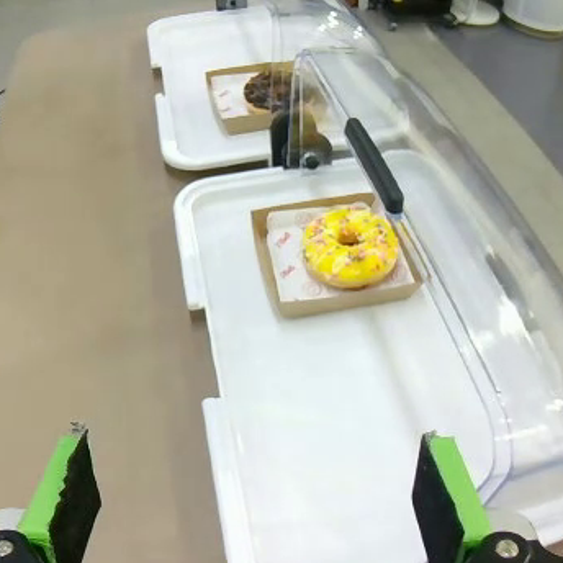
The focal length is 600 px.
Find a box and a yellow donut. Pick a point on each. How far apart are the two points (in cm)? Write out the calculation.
Box: pixel (378, 295), depth ≈ 53.1 cm
Yellow donut: pixel (349, 243), depth ≈ 56.4 cm
Gap across the image ≈ 5.4 cm
Depth gap = 56.4 - 53.1 = 3.3 cm
Total distance = √(gap across the image² + depth gap²) = √(5.4² + 3.3²) = 6.3 cm
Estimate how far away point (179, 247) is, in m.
0.580
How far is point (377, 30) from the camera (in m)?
2.874
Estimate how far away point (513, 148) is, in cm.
211.8
